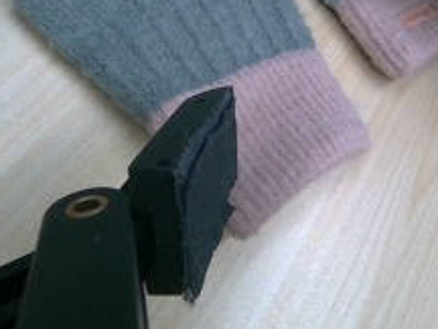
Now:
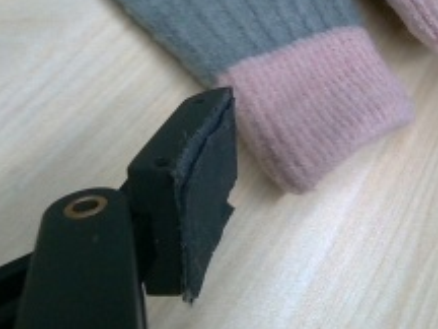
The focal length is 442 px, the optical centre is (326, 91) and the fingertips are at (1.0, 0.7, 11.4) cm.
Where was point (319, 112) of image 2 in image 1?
[264, 148]
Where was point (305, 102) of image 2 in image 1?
[248, 137]
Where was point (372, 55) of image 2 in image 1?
[324, 81]
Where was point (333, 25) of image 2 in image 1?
[283, 49]
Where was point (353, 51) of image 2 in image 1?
[304, 77]
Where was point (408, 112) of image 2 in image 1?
[363, 140]
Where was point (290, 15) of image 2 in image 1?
[236, 41]
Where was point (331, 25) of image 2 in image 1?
[280, 49]
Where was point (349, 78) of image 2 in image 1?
[299, 107]
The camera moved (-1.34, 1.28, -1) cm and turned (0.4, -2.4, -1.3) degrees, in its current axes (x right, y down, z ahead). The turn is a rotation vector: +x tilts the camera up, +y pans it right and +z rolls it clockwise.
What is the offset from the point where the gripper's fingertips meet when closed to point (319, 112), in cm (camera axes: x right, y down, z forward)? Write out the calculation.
In image 1: (264, 148)
Lens distortion: small
Without the rotation = (264, 148) rotated by (-0.4, 2.4, 1.3) degrees = (281, 150)
Parallax in x = 281 − 319 = -38 px
Pixels from centre = 281 − 326 = -45 px
Depth = (focal length × move right − pixels from centre × move ahead) ÷ parallax = (442 × (-1.34) − (-45) × (-1)) ÷ (-38) = (-592.28 − 45) ÷ (-38) = -637.28 ÷ (-38) = 16.8 cm
Right of the camera = (x − centre x) × depth ÷ focal length = (319 − 326) × 16.8 ÷ 442 = -0.3 cm
Down from the camera = (y − centre y) × depth ÷ focal length = (112 − 91) × 16.8 ÷ 442 = 0.8 cm
Offset = (right, down, depth) − fingertips = (-0.3, 0.8, 16.8) − (1.0, 0.7, 11.4) = (-1.3, 0.1, 5.4) cm
If I closed now, would that point be between the fingertips? no
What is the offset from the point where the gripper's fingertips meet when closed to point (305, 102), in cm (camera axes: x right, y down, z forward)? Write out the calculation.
In image 1: (248, 137)
Lens distortion: small
Without the rotation = (248, 137) rotated by (-0.4, 2.4, 1.3) degrees = (266, 138)
Parallax in x = 266 − 305 = -39 px
Pixels from centre = 266 − 326 = -60 px
Depth = (focal length × move right − pixels from centre × move ahead) ÷ parallax = (442 × (-1.34) − (-60) × (-1)) ÷ (-39) = (-592.28 − 60) ÷ (-39) = -652.28 ÷ (-39) = 16.7 cm
Right of the camera = (x − centre x) × depth ÷ focal length = (305 − 326) × 16.7 ÷ 442 = -0.8 cm
Down from the camera = (y − centre y) × depth ÷ focal length = (102 − 91) × 16.7 ÷ 442 = 0.4 cm
Offset = (right, down, depth) − fingertips = (-0.8, 0.4, 16.7) − (1.0, 0.7, 11.4) = (-1.8, -0.3, 5.3) cm
If I closed now, would that point be between the fingertips? no
